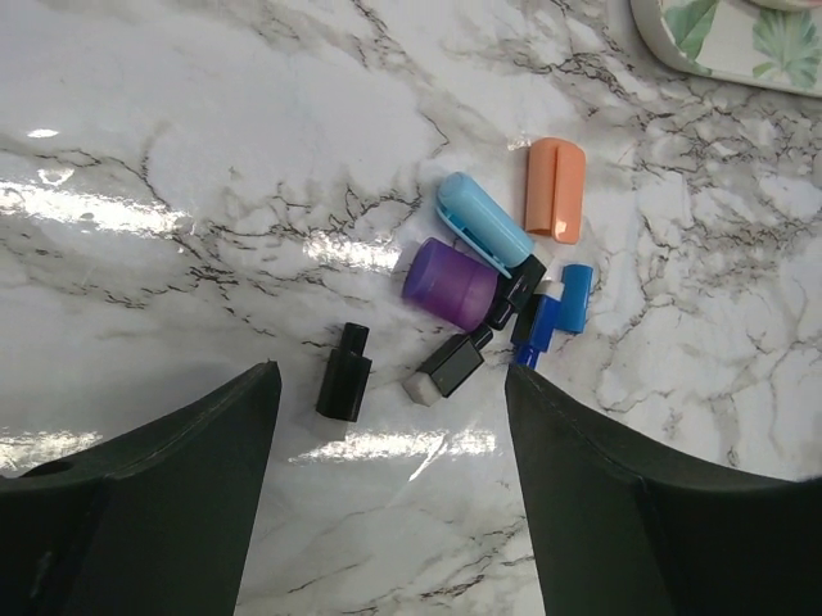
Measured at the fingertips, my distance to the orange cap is 119 mm.
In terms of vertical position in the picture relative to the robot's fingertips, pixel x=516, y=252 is further up.
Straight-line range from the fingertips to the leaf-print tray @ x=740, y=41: 285 mm.
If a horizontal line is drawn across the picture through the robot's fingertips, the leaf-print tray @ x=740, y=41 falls above it.
